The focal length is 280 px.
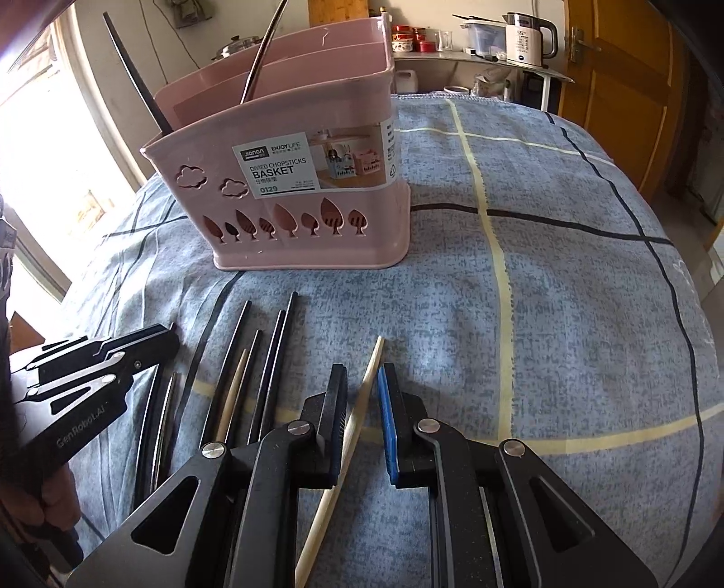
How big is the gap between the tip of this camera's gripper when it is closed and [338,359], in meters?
0.016

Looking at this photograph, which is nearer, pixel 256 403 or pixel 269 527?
pixel 269 527

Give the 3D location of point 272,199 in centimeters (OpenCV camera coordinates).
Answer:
(-4.7, -5.6, 13.8)

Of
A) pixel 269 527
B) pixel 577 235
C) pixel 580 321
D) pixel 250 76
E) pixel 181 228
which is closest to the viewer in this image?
pixel 269 527

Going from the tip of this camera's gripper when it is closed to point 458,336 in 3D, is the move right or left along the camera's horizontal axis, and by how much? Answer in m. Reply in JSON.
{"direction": "right", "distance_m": 0.047}

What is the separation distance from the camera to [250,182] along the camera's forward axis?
12.8 cm

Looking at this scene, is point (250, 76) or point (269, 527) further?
point (250, 76)

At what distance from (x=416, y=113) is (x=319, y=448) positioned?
0.385 metres

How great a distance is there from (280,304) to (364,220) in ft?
0.225

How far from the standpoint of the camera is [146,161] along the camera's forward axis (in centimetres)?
93.3

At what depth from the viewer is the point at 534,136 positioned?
24.9cm

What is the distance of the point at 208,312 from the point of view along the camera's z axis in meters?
0.165

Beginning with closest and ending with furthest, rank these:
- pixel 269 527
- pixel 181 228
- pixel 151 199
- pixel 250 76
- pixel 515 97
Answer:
1. pixel 269 527
2. pixel 250 76
3. pixel 181 228
4. pixel 151 199
5. pixel 515 97

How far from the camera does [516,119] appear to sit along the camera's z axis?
27.8 centimetres

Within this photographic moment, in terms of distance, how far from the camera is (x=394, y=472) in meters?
0.067

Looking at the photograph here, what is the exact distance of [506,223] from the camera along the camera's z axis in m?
0.168

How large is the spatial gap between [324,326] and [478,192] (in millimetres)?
154

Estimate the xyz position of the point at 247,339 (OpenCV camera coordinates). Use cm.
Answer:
(-6.4, 2.0, 15.0)

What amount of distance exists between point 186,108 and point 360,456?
225 millimetres

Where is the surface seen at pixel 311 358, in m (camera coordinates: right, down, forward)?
(-0.024, 0.028, 0.138)

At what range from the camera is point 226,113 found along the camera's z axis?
91 mm

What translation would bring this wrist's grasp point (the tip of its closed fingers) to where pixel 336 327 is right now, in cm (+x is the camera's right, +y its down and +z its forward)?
(-1.3, -2.4, 1.6)

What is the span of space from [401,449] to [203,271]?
190 mm

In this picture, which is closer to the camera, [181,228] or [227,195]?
[227,195]

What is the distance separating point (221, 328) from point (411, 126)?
297mm

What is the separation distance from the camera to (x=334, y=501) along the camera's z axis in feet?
0.315

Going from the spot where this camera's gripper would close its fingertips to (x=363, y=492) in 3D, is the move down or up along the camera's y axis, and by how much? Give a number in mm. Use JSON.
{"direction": "down", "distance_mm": 43}
